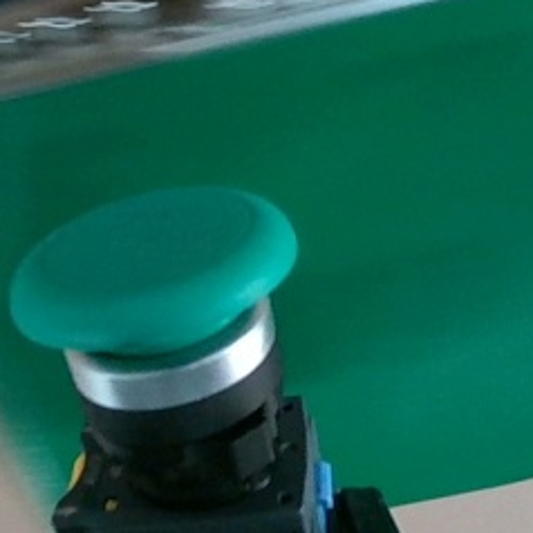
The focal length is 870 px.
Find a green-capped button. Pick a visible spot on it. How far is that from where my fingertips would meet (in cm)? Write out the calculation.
Where the fingertips would meet: at (243, 532), depth ≈ 16.4 cm
Green-capped button: at (153, 272), depth ≈ 11.6 cm
Forward = object depth − fingertip depth = 11.6 − 16.4 = -4.8 cm
Right of the fingertips ≈ -0.9 cm
Down from the fingertips ≈ -5.3 cm
Total distance = √(forward² + right² + down²) = √((-4.8)² + (-0.9)² + (-5.3)²) = 7.2 cm
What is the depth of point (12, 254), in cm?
20.9
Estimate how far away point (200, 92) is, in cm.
19.0
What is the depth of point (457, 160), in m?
0.200
